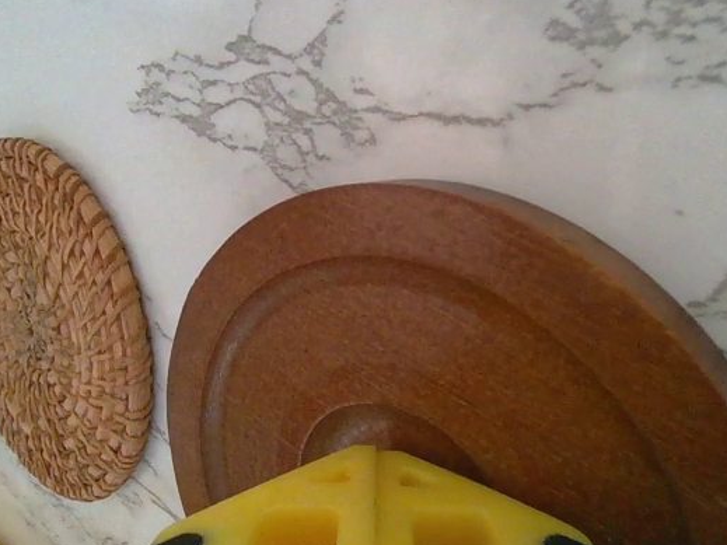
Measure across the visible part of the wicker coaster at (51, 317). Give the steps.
Physical span ≈ 10.4 cm
Opposite edges: (9, 138), (95, 499)
Span in pixels = sqrt((95 - 9)^2 + (499 - 138)^2) = 371 px
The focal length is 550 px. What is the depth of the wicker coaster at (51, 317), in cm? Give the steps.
Depth = focal length * physical span / span in pixels = 550 * 10.4 / 371 = 15.4 cm
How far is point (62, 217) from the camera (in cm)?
14.2
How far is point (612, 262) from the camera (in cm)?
6.7
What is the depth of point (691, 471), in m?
0.062
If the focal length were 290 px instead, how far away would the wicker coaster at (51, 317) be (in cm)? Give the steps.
Depth = focal length * physical span / span in pixels = 290 * 10.4 / 371 = 8.1 cm
